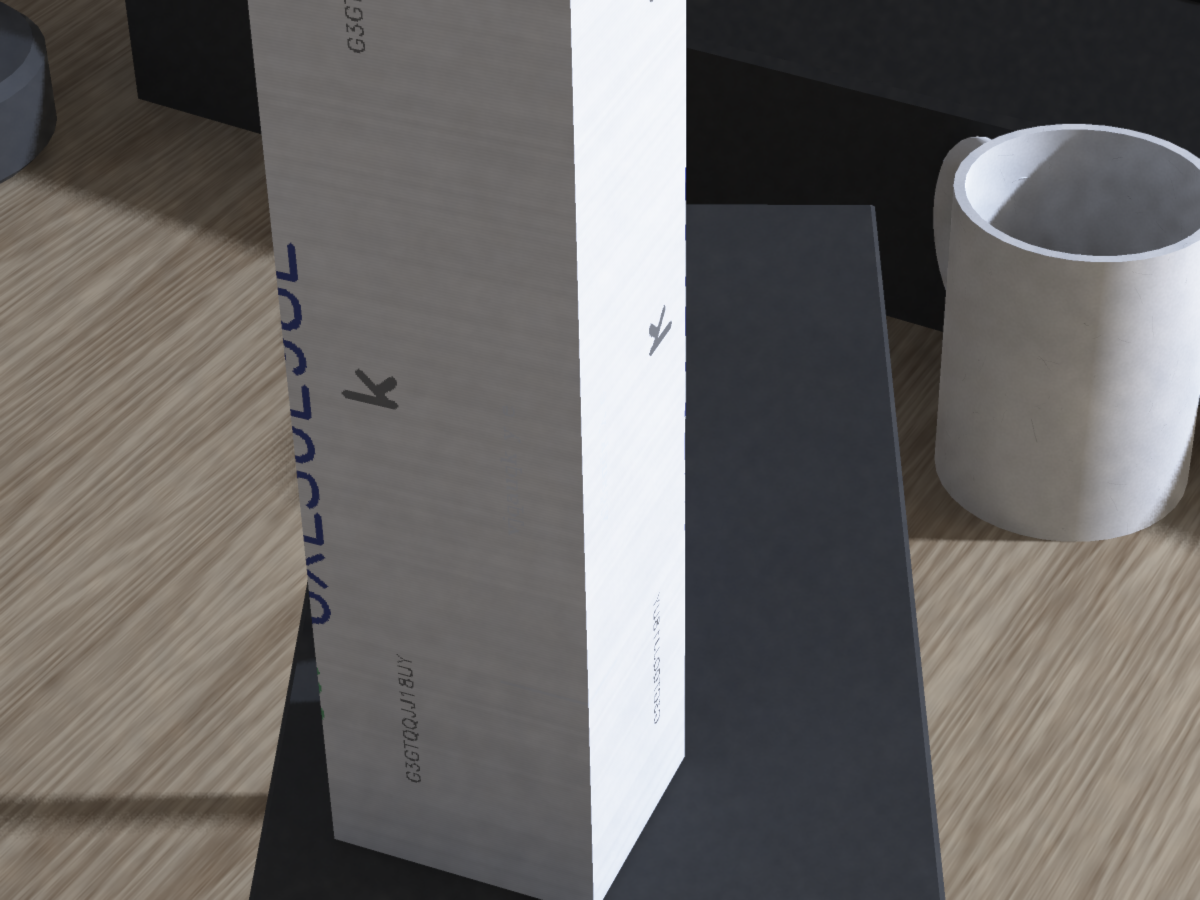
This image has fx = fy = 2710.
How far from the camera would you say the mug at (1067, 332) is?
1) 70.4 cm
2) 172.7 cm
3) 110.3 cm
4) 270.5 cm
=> 1)
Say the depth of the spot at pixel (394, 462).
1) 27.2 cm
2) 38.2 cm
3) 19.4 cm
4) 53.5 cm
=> 2)
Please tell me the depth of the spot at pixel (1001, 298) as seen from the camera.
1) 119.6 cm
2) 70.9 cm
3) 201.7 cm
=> 2)
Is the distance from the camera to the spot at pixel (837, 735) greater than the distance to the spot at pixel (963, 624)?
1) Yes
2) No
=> 2)
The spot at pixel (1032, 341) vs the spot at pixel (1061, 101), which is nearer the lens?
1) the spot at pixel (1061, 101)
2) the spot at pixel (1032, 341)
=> 2)
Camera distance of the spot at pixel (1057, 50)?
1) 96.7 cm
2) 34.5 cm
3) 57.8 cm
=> 1)
